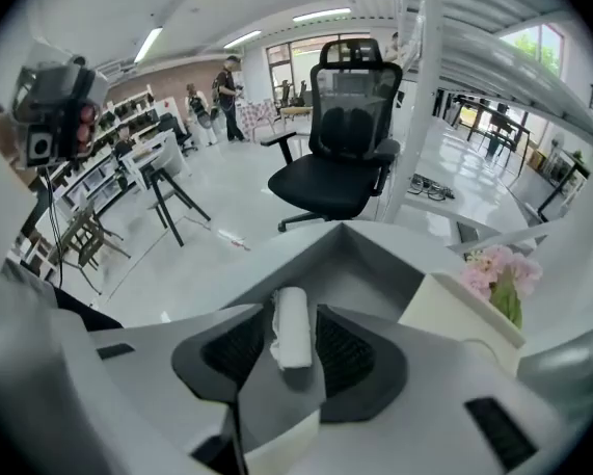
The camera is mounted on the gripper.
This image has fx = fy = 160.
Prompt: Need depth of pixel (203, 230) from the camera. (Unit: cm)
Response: 127.2 cm.

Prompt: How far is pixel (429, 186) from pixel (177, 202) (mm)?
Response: 2281 mm.

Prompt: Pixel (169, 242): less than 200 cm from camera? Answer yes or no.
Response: Yes.

